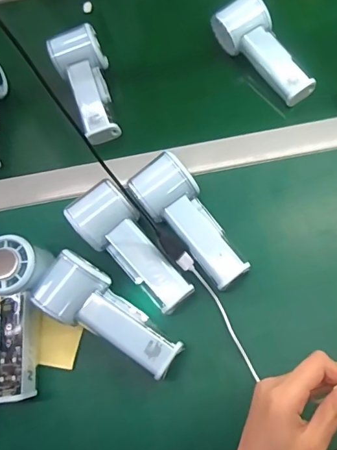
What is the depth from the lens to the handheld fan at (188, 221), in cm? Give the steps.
Edges: (145, 166), (240, 276)
True size across the line of sight ≈ 14.9 cm
Size in pixels = √((240 − 145)² + (276 − 166)²) = 145 px
Focal length ≈ 420 px
Depth = focal length × true size / size in pixels = 420 × 14.9 / 145 = 43.2 cm
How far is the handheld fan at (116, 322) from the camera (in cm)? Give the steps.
Edges: (45, 273), (174, 359)
True size across the line of sight ≈ 15.0 cm
Size in pixels = √((174 − 45)² + (359 − 273)²) = 155 px
Depth = focal length × true size / size in pixels = 420 × 15.0 / 155 = 40.6 cm
